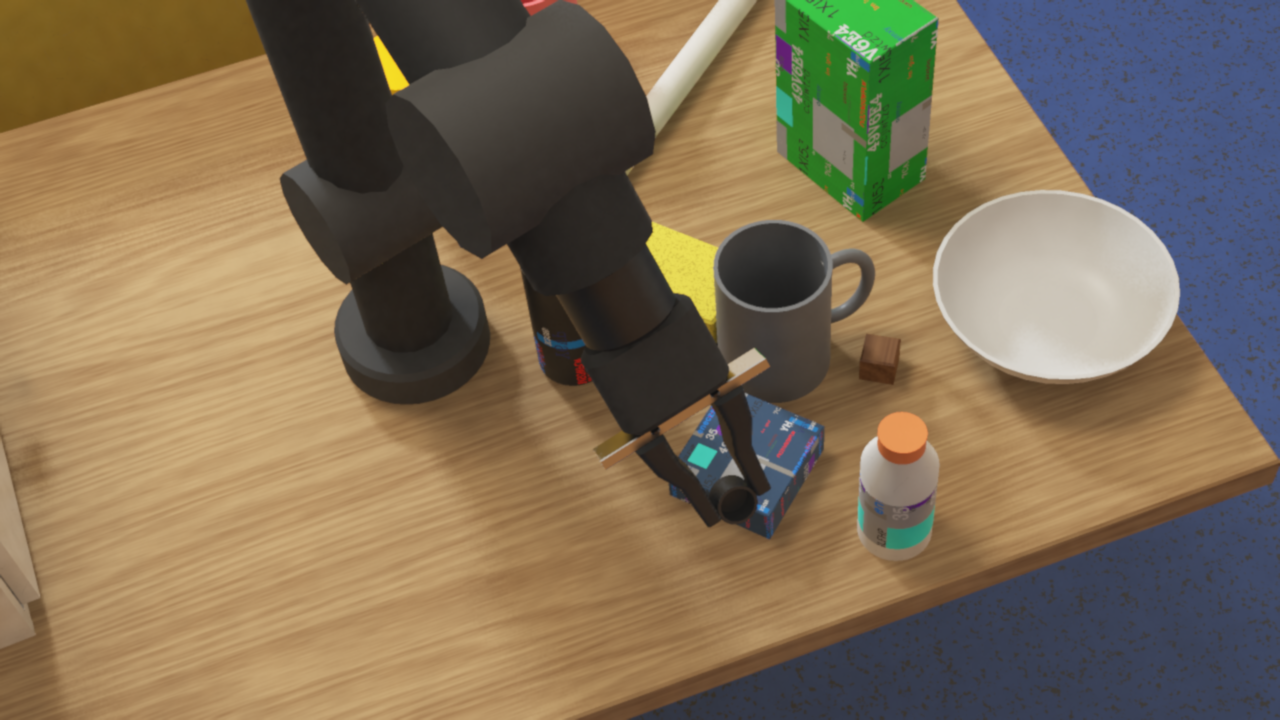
Q: Which one is closer to the lens, the cap at (x=733, y=499) or the bottle at (x=897, y=489), in this image?
A: cap
Q: Which one is closer to the lens, the point at (x=902, y=490) or the point at (x=741, y=433), in this image?
A: point at (x=741, y=433)
Q: Find the distance between the point at (x=827, y=295) and the camera. [inches] No need to be exact. Just the number.
A: 46
Q: Which is closer to the camera if you compare the point at (x=362, y=66) and the box at (x=855, y=96)?
A: point at (x=362, y=66)
Q: From the camera, how far is the mug at (x=781, y=281)? [inches] No need to be exact. Just the number.
A: 49
